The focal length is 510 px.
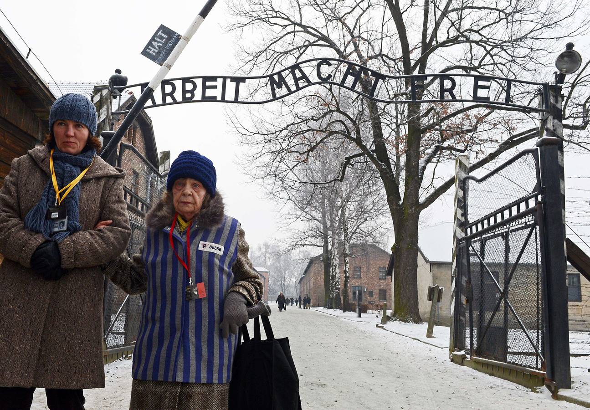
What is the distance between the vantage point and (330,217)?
117 ft

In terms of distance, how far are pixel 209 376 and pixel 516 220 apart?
543 cm

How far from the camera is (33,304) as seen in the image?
7.63 feet

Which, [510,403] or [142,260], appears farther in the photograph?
[510,403]

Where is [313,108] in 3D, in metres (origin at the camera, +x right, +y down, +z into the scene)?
(0.61, -3.23, 17.16)

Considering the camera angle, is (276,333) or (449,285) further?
(449,285)

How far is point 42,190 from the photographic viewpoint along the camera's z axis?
250 centimetres

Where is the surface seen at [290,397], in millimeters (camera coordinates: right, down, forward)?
(-19, 914, 2434)

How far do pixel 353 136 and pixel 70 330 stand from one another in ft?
59.4

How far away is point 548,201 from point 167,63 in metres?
4.45

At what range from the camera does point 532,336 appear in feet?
20.3

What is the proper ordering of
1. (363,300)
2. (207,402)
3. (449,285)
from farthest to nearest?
(363,300), (449,285), (207,402)

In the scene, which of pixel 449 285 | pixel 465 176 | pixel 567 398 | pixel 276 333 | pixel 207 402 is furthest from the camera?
pixel 449 285

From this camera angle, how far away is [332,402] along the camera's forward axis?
5.11 metres

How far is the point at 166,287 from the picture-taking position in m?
2.46

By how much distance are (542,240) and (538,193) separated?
0.58m

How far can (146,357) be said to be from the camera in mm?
2393

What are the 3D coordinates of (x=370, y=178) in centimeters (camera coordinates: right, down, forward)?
(268, -93, 1827)

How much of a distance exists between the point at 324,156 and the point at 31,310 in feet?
98.7

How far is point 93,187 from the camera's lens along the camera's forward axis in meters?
2.60

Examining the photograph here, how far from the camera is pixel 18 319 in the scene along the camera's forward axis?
229cm

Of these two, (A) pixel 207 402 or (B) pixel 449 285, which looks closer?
(A) pixel 207 402

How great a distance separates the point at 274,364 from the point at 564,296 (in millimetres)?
4479
